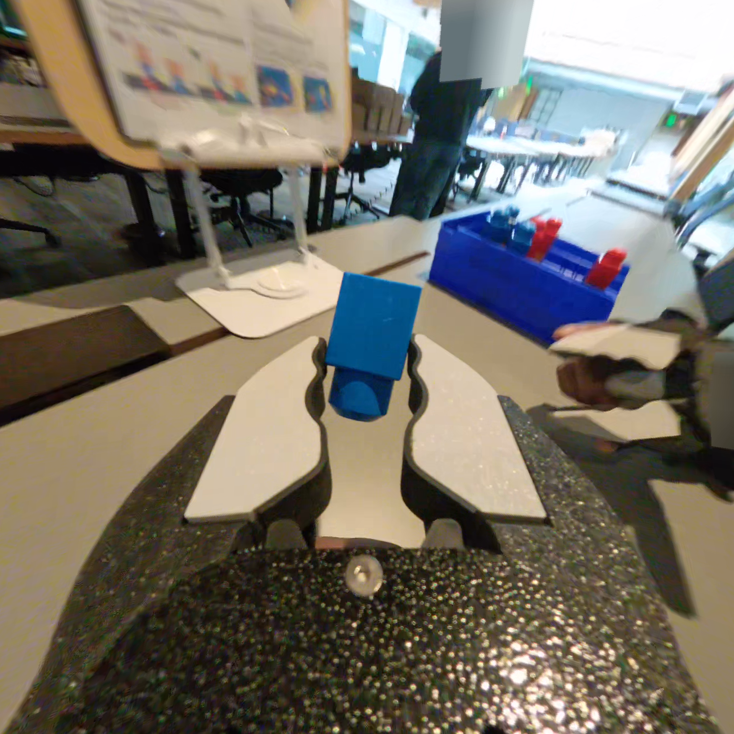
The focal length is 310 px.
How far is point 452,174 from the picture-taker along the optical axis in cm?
242.2

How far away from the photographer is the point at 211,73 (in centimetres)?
29.9

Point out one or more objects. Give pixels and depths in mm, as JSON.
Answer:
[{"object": "grey table", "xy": [119, 429], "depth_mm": 249}, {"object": "person", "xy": [437, 139], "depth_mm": 2139}, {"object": "blue bin", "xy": [516, 289], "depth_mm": 479}, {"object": "blue mega block", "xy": [371, 329], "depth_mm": 119}, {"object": "sign board", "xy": [222, 75], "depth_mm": 306}]

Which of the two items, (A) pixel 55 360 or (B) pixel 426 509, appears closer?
(B) pixel 426 509

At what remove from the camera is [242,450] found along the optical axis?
0.076 meters

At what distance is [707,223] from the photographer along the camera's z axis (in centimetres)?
367.5

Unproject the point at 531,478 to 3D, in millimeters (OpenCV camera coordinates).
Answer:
(38, 26, 71)

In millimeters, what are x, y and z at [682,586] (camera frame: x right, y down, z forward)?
(253, 176, 247)

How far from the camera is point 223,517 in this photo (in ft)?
0.203

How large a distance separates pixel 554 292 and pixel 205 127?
0.473 metres

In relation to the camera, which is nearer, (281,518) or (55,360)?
(281,518)

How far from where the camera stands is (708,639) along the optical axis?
22.3cm

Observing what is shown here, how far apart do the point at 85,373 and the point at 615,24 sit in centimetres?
740.7

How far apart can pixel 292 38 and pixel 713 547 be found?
666 millimetres

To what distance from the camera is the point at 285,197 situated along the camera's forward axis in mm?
3151

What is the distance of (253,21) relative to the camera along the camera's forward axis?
1.015ft

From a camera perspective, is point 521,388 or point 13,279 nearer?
point 521,388

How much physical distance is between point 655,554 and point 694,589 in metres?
0.030
